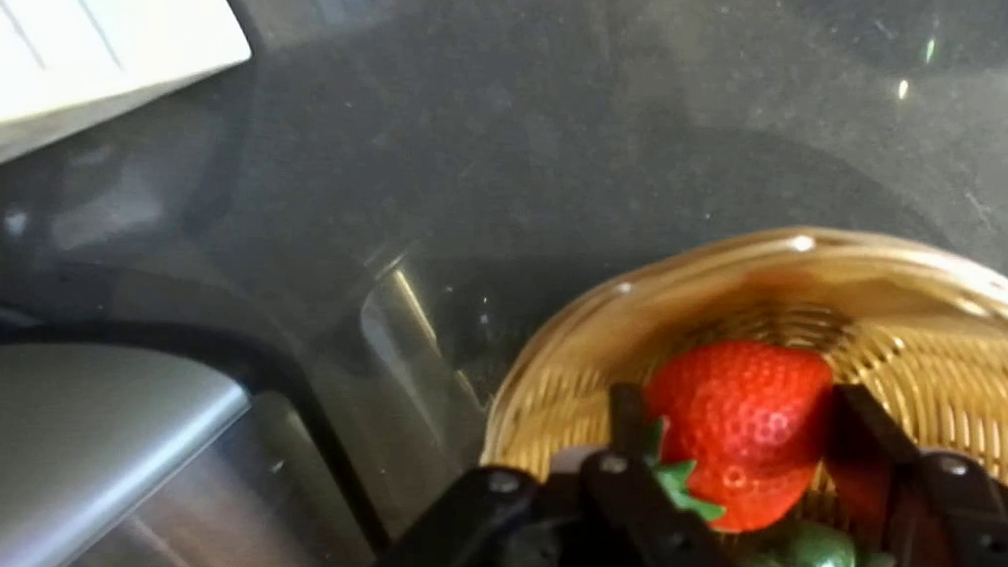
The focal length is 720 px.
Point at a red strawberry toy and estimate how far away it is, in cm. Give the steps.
Pixel: (744, 426)
Opposite edges: (665, 427), (823, 447)
Size in the image = sqrt((823 - 665)**2 + (447 - 427)**2) = 159 px
True size ~ 3.6 cm
Depth = focal length * true size / size in the image = 720 * 3.6 / 159 = 16.3 cm
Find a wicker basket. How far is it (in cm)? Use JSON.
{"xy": [818, 240], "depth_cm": 14.0}
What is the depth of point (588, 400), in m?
0.190
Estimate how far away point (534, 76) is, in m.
0.183
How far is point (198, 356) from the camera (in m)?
0.248
